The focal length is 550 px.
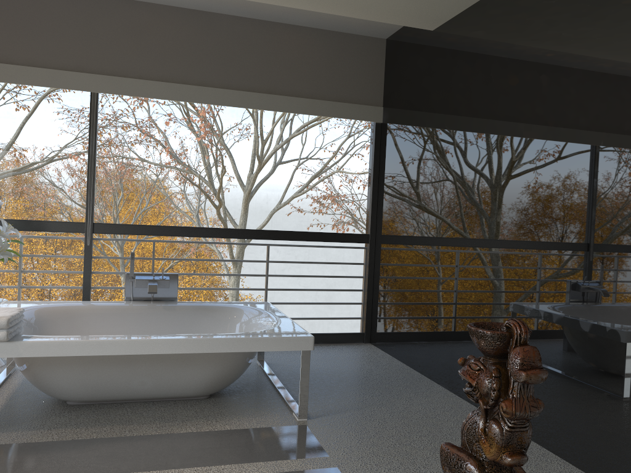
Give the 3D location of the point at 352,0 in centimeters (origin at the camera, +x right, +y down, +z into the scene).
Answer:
(26, -165, 391)

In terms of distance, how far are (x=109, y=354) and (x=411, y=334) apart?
8.33 feet

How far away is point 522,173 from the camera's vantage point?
130 inches

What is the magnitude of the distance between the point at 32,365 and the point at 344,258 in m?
4.65

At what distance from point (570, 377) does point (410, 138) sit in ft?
8.28

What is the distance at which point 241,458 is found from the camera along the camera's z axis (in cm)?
271

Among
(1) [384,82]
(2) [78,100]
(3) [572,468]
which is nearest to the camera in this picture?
(3) [572,468]

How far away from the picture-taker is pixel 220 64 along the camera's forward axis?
4.90 meters

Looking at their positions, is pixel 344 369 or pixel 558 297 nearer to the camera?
pixel 558 297

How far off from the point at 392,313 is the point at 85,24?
3626 millimetres

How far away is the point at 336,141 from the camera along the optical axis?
7.58 meters

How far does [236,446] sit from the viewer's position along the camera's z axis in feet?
9.33

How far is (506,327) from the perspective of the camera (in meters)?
0.79

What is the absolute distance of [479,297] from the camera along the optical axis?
144 inches

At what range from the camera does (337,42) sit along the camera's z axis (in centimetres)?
520

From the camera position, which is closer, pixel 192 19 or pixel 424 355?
pixel 424 355

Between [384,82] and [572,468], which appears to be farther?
[384,82]

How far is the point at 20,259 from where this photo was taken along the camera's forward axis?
7.59 m

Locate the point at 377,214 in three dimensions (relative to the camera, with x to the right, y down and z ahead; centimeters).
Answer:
(61, -17, 538)

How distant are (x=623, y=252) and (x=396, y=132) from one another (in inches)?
109

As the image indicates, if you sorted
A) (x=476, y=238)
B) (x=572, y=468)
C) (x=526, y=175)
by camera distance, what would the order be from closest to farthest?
(x=572, y=468) < (x=526, y=175) < (x=476, y=238)

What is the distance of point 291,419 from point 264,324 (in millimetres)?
749

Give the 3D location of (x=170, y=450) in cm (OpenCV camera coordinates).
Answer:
(-73, 111, 276)
